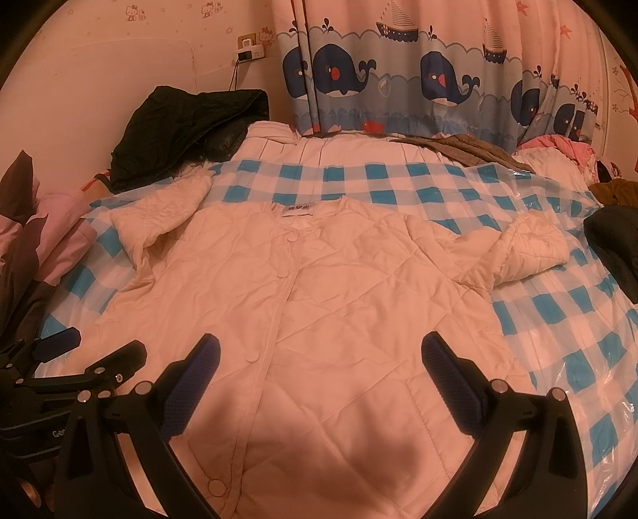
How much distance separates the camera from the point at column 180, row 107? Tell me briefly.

Estimated at 57.1 cm.

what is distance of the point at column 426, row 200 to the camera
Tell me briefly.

Approximately 49.1 cm.

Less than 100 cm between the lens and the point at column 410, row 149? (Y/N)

Y

